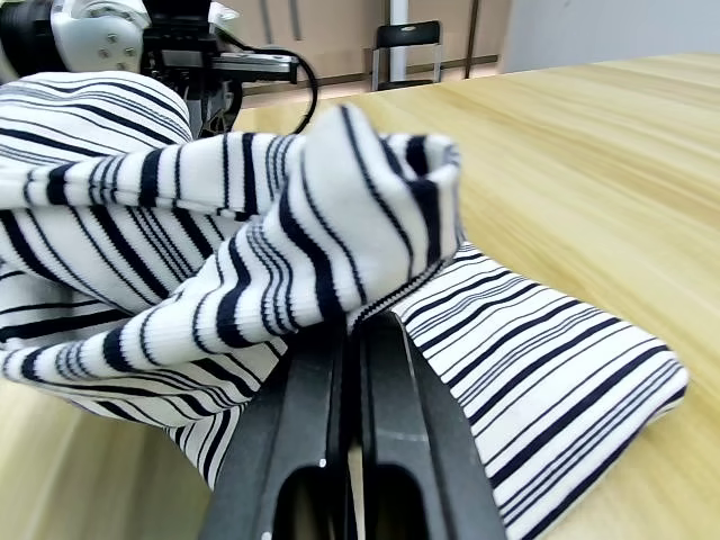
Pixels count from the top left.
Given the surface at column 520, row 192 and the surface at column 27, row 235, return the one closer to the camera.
the surface at column 27, row 235

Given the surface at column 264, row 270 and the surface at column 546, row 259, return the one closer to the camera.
the surface at column 264, row 270

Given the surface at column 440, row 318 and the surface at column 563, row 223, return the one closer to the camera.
the surface at column 440, row 318

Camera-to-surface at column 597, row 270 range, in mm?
206 millimeters

